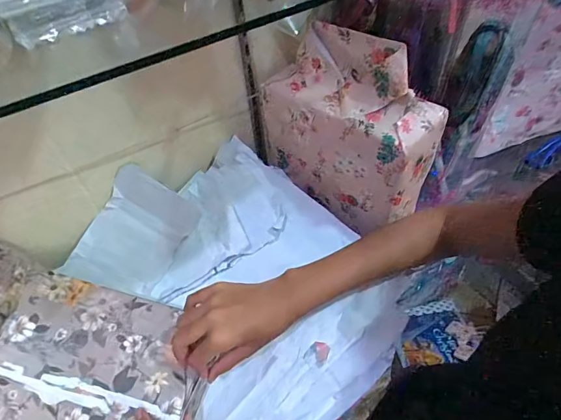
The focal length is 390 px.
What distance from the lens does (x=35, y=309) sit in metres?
0.45

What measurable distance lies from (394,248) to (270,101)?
0.24m

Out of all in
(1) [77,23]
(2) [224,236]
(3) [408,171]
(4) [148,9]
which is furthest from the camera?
(2) [224,236]

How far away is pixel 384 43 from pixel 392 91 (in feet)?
0.16

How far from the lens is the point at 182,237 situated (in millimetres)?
555

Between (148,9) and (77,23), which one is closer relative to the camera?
(77,23)

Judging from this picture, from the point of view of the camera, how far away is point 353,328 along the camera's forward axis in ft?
1.54

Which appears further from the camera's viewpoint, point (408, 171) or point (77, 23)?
point (408, 171)

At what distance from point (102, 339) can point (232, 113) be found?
0.33 metres

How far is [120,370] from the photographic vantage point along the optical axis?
16.35 inches

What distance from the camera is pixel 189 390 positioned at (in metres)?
0.41

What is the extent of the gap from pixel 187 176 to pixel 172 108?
0.11 m

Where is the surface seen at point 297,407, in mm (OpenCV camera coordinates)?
(19, 220, 437)

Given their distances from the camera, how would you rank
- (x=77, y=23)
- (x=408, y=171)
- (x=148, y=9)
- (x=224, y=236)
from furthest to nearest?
(x=224, y=236), (x=408, y=171), (x=148, y=9), (x=77, y=23)

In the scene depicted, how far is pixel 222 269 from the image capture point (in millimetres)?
534

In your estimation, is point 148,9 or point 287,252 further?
point 287,252

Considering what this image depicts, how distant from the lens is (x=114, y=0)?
0.20 m

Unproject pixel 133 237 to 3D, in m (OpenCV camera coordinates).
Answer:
(-0.208, 0.039, 0.555)

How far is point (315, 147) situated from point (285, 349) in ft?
0.82

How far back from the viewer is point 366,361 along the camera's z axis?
45.5cm

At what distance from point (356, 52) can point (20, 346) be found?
48.1 centimetres

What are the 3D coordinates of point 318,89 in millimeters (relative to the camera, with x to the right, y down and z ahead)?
(46, -146, 476)

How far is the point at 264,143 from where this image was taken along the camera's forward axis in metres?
0.58
